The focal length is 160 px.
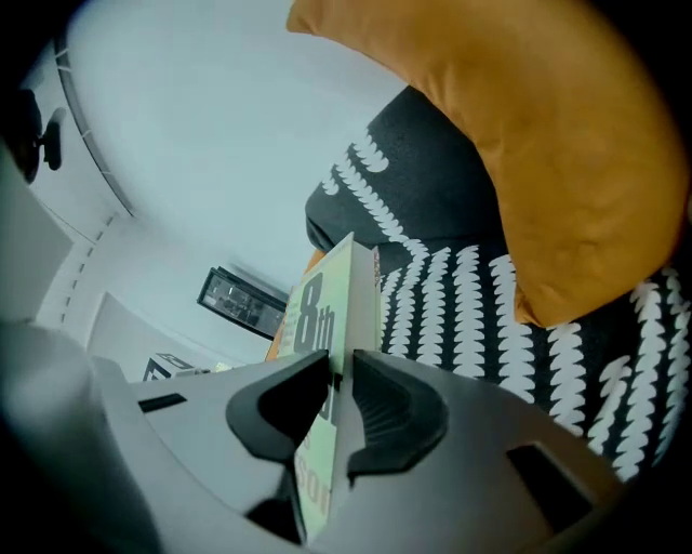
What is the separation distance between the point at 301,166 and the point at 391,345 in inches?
21.20

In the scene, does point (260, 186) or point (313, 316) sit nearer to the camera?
point (313, 316)

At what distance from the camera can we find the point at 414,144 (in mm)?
220

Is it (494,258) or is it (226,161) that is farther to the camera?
(226,161)

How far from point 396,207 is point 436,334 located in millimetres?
262

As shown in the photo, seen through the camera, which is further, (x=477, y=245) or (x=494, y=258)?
(x=477, y=245)

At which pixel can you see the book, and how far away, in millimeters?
[331, 315], 130 millimeters

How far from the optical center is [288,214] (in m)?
0.626

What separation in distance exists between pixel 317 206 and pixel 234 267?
1.523m

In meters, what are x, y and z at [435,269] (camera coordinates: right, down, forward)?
(0.202, -0.011, 0.341)

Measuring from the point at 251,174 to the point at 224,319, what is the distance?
6.170 feet

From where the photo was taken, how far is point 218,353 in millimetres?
1625

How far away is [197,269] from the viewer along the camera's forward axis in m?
1.582

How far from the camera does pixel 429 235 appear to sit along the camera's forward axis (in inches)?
12.85

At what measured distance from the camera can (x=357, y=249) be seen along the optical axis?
5.67 inches

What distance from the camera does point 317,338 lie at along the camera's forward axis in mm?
130

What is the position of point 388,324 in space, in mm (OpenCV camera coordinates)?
(101, 114, 365)

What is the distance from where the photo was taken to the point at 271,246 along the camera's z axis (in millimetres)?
893
